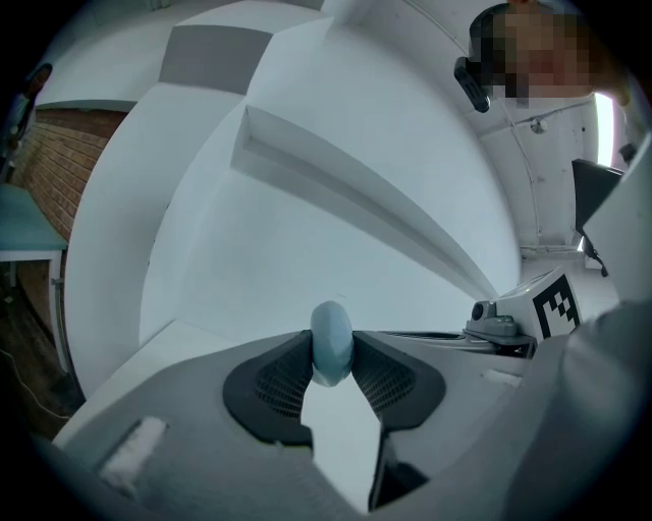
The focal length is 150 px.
(1) Which of these two is further from the camera: pixel (246, 305), pixel (359, 349)?
Solution: Pixel (246, 305)
(2) Give the depth of pixel (410, 263) relative to the camera.
Solution: 729 millimetres
(3) Next, the distance between pixel (413, 305) and pixel (410, 263).
Solution: 237 millimetres
(4) What is the Euclidean distance between pixel (316, 251) and pixel (246, 305)?
Solution: 309 millimetres
